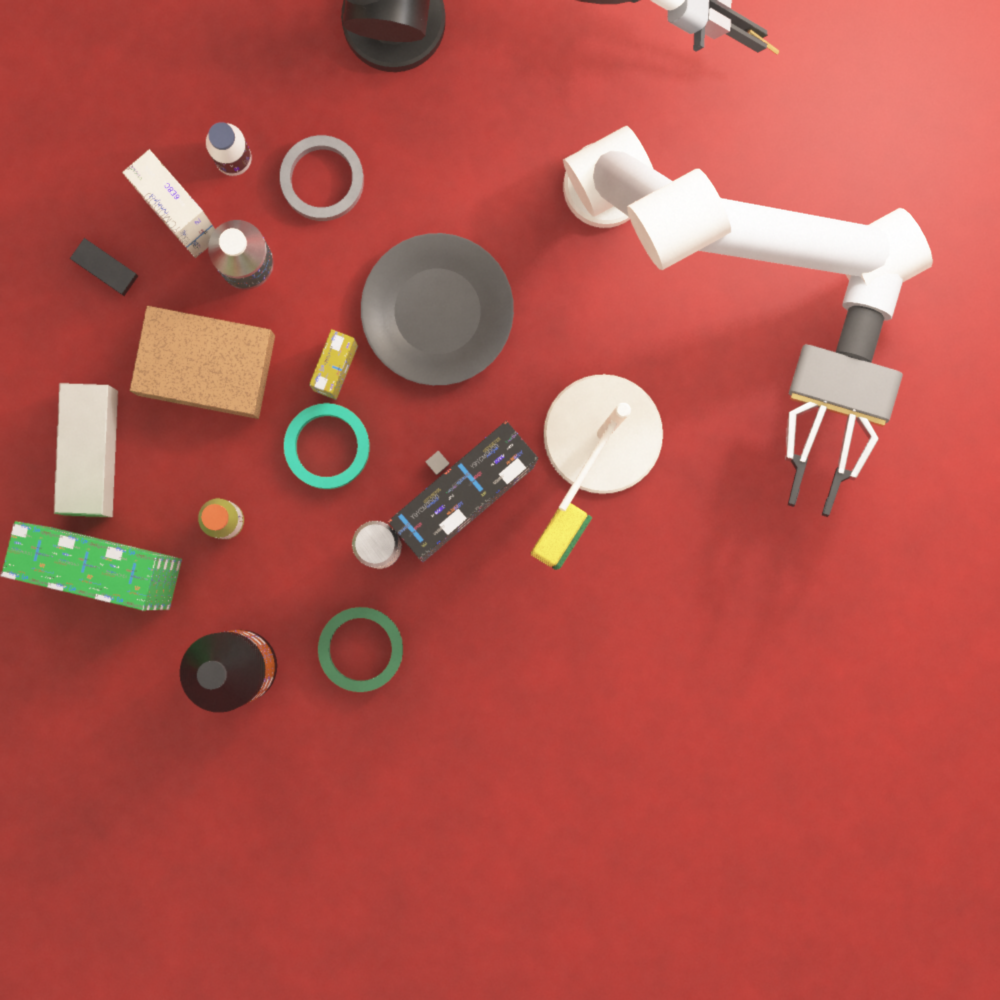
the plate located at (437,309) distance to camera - 267 centimeters
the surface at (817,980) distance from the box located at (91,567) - 100 centimeters
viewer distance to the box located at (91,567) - 244 centimeters
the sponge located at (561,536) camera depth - 238 centimeters
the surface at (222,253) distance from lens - 254 centimeters
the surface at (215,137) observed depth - 255 centimeters
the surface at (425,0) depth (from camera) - 251 centimeters
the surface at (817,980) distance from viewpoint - 265 centimeters
